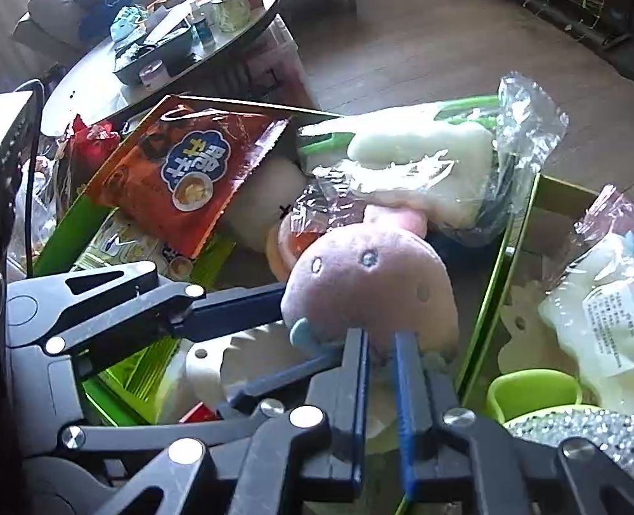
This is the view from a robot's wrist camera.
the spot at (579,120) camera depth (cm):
92.7
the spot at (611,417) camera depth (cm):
7.2
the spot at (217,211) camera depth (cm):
20.0
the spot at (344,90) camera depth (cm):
124.6
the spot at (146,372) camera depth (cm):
18.3
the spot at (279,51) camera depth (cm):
86.8
